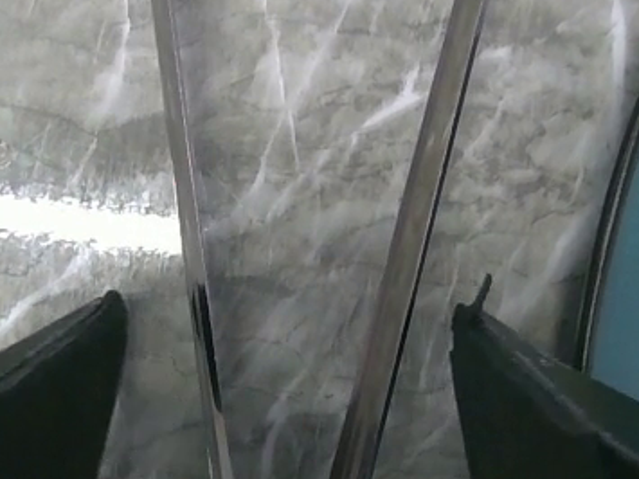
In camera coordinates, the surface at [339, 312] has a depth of 16.5 cm.
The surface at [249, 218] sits 16.3 cm from the camera.
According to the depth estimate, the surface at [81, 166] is 15.8 cm from the camera.
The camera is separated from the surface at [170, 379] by 15.8 cm.
